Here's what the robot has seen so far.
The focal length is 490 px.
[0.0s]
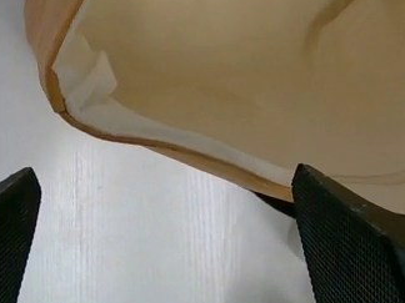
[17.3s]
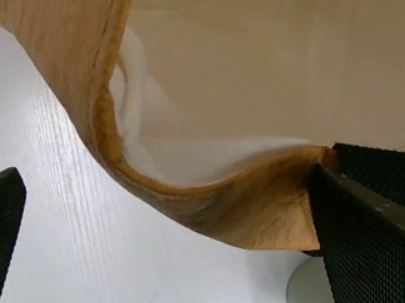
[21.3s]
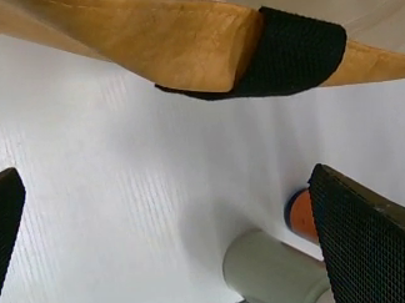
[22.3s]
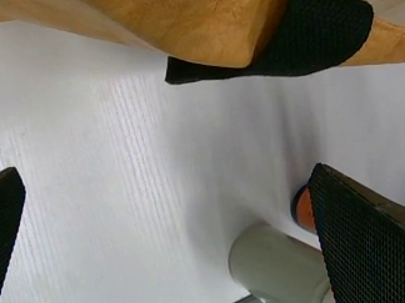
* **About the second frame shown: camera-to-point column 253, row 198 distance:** 5.4 inches.
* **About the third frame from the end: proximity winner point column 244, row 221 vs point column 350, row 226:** Point column 350, row 226.
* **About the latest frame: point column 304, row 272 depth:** 17.0 inches.
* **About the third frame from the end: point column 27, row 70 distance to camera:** 13.7 inches.
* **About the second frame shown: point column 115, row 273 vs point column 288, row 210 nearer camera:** Point column 288, row 210.
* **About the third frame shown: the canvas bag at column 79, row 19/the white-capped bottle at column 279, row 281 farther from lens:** The white-capped bottle.
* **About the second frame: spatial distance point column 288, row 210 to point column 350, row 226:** 1.2 inches.
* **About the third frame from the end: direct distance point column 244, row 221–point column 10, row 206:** 2.6 inches.
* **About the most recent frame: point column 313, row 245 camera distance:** 22.3 inches.
